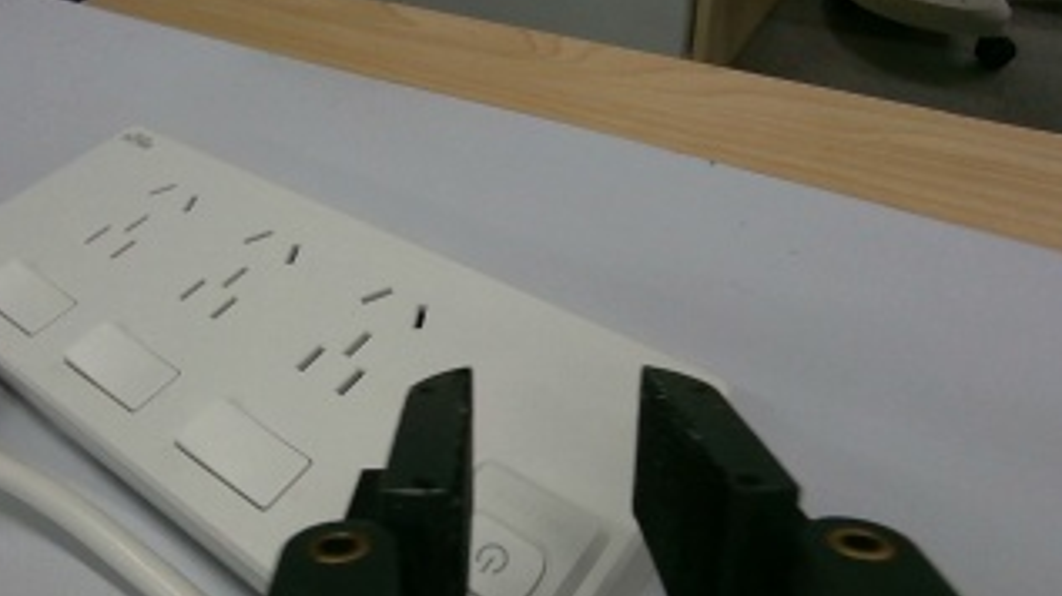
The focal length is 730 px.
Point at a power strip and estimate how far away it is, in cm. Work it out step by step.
Position in the image: (206, 319)
Edge pixels: (198, 537), (431, 256)
Apparent size = sqrt((431 - 198)**2 + (537 - 256)**2) = 365 px
Physical size ~ 8.5 cm
Distance = focal length * physical size / apparent size = 730 * 8.5 / 365 = 17.0 cm
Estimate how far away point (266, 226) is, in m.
0.198
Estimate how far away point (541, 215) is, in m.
0.228
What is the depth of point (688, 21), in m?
1.250
